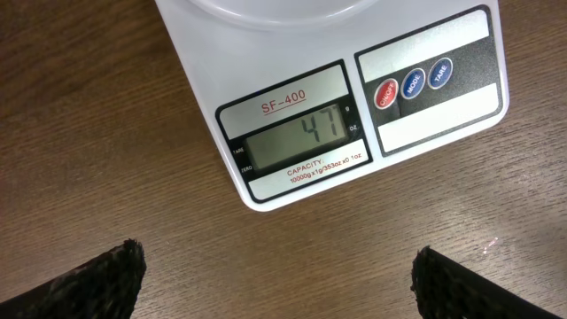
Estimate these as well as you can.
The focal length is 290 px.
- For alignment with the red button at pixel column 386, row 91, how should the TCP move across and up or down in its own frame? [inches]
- right by 2.1 in / up by 1.5 in
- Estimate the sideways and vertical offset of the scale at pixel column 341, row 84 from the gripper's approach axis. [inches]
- right by 1.2 in / up by 1.7 in
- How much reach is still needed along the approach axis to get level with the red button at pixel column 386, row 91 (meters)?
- 0.077 m
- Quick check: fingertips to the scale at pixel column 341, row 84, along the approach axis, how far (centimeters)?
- 7.6 cm
